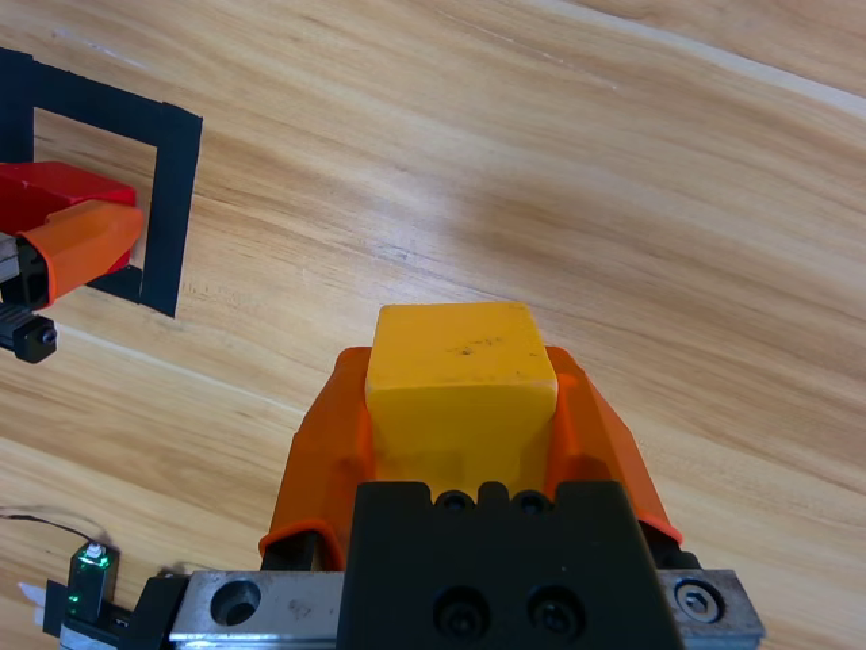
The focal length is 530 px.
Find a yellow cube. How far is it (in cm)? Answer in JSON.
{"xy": [462, 378], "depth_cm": 11.6}
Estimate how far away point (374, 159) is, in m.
0.235
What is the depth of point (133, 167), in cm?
25.1
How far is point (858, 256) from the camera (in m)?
0.222
